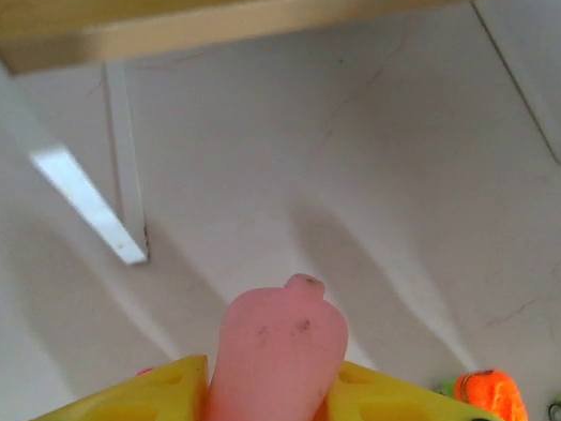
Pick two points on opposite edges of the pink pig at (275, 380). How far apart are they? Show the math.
True size ≈ 2.1 cm
Edges: (215, 371), (329, 388)
Size in the image = √((329 − 215)² + (388 − 371)²) = 115 px
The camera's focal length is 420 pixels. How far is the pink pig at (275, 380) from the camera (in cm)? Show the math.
Depth = focal length × true size ÷ size in the image = 420 × 2.1 ÷ 115 = 7.7 cm
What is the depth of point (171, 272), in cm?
24.4
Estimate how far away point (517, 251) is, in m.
0.252
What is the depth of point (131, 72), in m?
0.296
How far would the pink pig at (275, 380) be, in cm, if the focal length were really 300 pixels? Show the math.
Depth = focal length × true size ÷ size in the image = 300 × 2.1 ÷ 115 = 5.5 cm
